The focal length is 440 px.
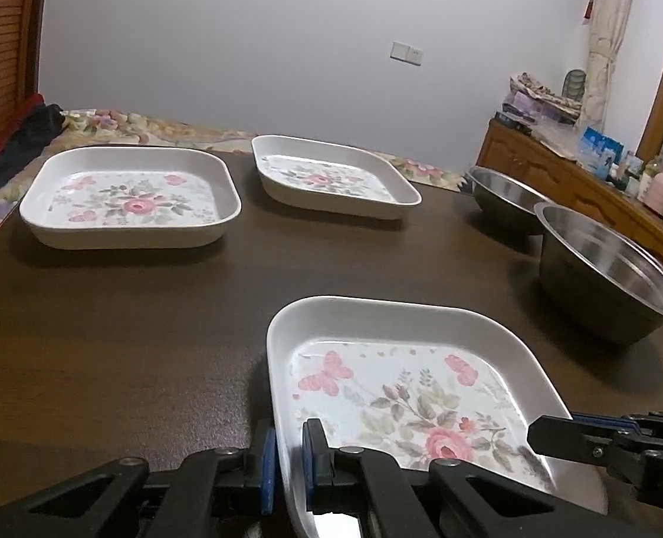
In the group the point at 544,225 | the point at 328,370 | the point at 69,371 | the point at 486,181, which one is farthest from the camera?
the point at 486,181

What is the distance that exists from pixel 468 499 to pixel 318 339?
14.6 cm

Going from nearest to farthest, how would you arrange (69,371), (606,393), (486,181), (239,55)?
(69,371) → (606,393) → (486,181) → (239,55)

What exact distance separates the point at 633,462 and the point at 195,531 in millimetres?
160

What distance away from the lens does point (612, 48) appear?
5.645 feet

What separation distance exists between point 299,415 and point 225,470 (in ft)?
0.27

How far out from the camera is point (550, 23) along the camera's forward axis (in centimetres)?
198.5

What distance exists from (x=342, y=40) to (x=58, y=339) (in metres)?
2.10

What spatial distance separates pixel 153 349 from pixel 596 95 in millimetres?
2380

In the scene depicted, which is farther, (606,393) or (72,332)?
(606,393)

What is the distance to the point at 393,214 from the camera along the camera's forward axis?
0.38 m

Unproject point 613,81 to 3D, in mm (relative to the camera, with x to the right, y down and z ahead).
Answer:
(1461, -1030, 1807)

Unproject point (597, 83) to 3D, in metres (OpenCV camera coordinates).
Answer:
(1.353, -0.994, 1.818)

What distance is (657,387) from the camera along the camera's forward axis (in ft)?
0.93

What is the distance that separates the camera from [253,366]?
0.20 meters

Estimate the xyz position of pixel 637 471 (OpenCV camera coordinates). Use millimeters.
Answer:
(121, 71, 127)

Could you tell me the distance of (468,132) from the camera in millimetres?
2303

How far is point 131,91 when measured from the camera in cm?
183.7

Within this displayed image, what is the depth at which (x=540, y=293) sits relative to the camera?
35.2cm

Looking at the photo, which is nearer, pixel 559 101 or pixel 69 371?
pixel 69 371

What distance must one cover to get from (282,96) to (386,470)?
7.047 ft

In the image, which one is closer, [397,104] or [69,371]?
[69,371]

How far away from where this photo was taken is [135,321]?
203 mm
